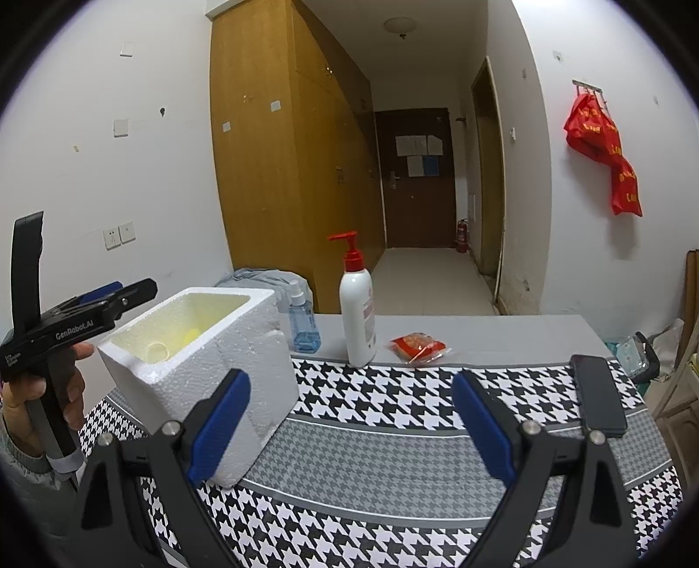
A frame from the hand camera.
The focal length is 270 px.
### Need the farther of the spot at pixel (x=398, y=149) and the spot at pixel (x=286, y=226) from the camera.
The spot at pixel (x=398, y=149)

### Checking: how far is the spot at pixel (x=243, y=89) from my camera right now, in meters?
1.14 m

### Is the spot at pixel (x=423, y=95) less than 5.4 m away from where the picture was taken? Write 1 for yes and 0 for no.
1

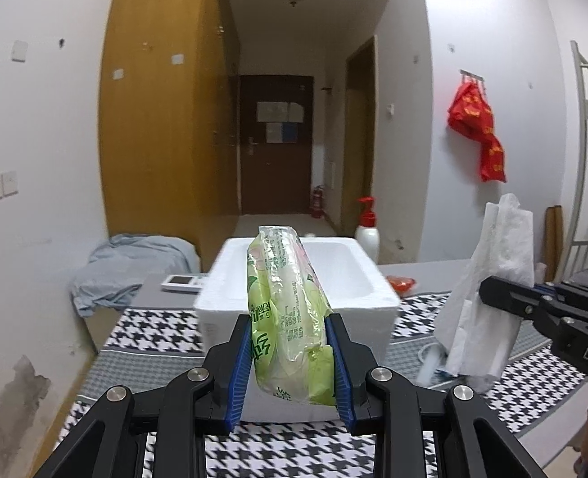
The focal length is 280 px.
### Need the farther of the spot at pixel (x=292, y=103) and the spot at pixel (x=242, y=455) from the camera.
The spot at pixel (x=292, y=103)

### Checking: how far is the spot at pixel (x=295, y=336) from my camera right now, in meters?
0.10 m

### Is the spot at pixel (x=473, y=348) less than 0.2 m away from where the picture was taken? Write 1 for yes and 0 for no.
1

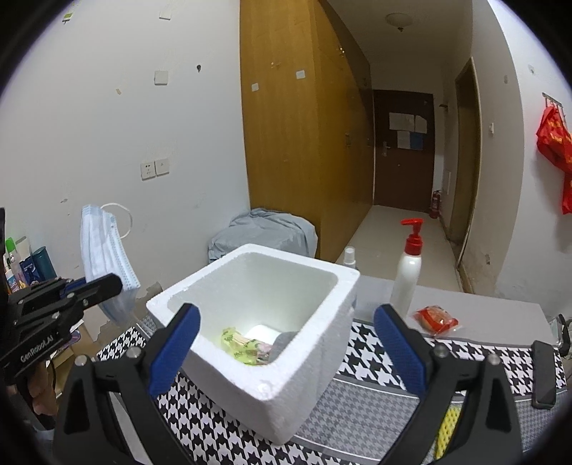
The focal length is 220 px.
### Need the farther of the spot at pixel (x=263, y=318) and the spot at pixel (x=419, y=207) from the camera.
The spot at pixel (x=419, y=207)

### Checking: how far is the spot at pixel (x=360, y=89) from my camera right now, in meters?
2.05 m

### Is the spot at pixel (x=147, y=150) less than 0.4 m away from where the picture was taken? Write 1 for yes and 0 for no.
0

